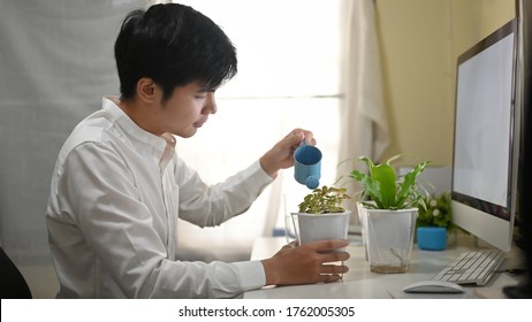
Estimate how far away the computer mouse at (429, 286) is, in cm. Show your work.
Edge pixels: (403, 287), (463, 287)
Real size ≈ 8.2 cm
Size in pixels = 463 − 403 = 60 px
Focal length ≈ 610 px
Distance from the camera = focal length × real size / size in pixels = 610 × 8.2 / 60 = 83.4 cm
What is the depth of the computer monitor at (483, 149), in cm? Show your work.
Edge pixels: (501, 26), (501, 250)
Real size ≈ 37.5 cm
Size in pixels = 250 − 26 = 224 px
Distance from the camera = focal length × real size / size in pixels = 610 × 37.5 / 224 = 102.1 cm
